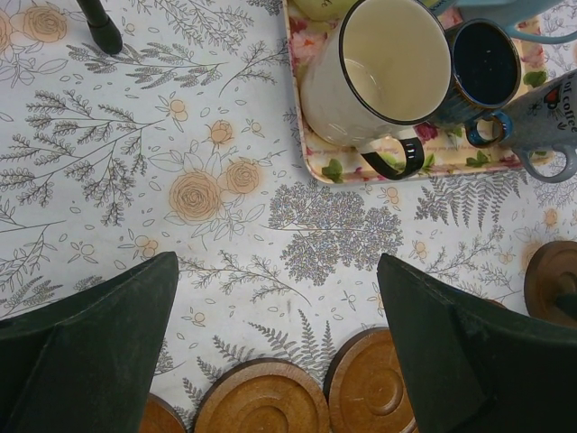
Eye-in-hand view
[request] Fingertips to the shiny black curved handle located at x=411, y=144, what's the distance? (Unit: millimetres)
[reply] 149 mm.
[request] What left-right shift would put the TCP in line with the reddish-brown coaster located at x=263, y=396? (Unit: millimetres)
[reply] Best guess: 12 mm left.
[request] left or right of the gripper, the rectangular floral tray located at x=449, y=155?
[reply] I'm going with right.
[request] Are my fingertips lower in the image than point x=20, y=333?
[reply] No.
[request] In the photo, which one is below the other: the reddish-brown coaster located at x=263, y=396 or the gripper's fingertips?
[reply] The reddish-brown coaster located at x=263, y=396 appears below the gripper's fingertips in the photo.
